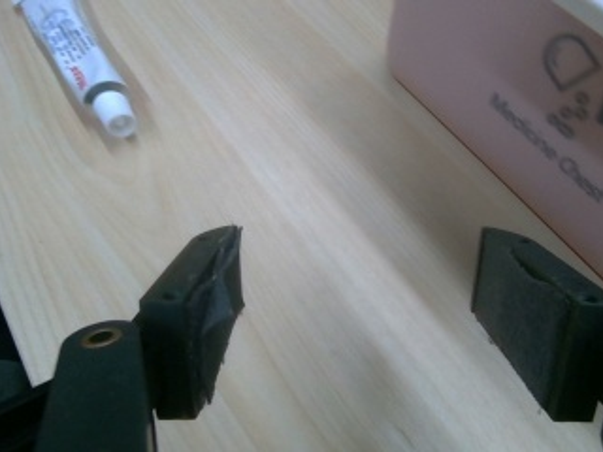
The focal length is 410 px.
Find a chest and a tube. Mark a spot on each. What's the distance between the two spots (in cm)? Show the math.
Chest: pixel (583, 142), depth ≈ 14.4 cm
Tube: pixel (78, 63), depth ≈ 19.1 cm
Difference across the image ≈ 21.2 cm
Depth difference = 19.1 − 14.4 = 4.7 cm
Total distance = √(difference across the image² + depth difference²) = √(21.2² + 4.7²) = 21.7 cm
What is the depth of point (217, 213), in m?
0.176
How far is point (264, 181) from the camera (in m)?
0.184
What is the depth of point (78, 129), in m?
0.194
